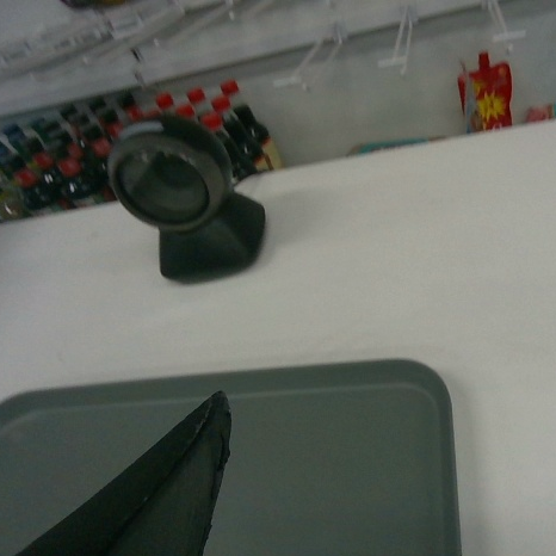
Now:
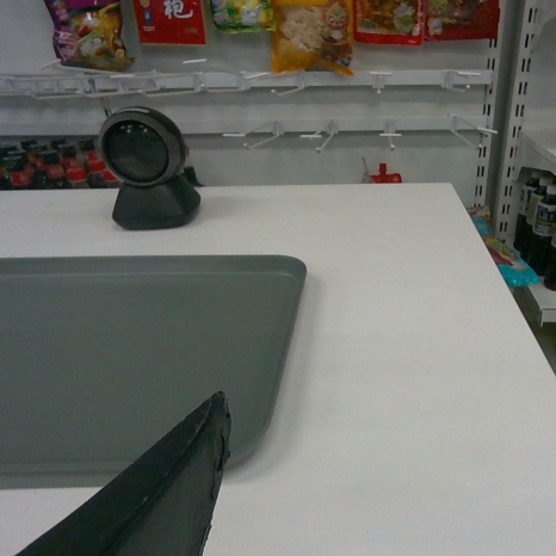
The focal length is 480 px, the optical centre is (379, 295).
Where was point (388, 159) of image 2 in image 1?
[489, 43]
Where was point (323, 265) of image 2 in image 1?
[465, 345]
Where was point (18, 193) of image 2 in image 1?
[59, 221]
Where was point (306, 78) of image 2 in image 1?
out of view
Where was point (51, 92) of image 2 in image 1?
[69, 44]
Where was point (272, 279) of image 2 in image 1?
[396, 398]
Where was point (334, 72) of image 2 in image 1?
out of view
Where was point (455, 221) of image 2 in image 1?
out of view
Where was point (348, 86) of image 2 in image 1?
out of view
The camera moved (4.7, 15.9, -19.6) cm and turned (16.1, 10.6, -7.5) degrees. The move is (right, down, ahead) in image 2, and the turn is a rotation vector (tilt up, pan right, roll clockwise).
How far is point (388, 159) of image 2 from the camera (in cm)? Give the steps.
Same point in image 1: (489, 43)
Lens distortion: small
Corrected for the turn = (489, 43) rotated by (-16.1, -10.6, 7.5) degrees = (412, 209)
Shift in y = 209 − 159 = 50 px
Pixels from centre = 209 − 295 = -86 px
Depth = (focal length × move down − pixels from centre × move ahead) ÷ shift = (480 × 15.9 − (-86) × (-19.6)) ÷ 50 = (7632 − 1685.6) ÷ 50 = 5946.4 ÷ 50 = 118.9 cm
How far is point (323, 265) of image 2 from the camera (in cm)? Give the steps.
Same point in image 1: (465, 345)
Lens distortion: small
Corrected for the turn = (465, 345) rotated by (-16.1, -10.6, 7.5) degrees = (361, 493)
Shift in y = 493 − 265 = 228 px
Pixels from centre = 493 − 295 = 198 px
Depth = (focal length × move down − pixels from centre × move ahead) ÷ shift = (480 × 15.9 − 198 × (-19.6)) ÷ 228 = (7632 − (-3880.8)) ÷ 228 = 11512.8 ÷ 228 = 50.5 cm
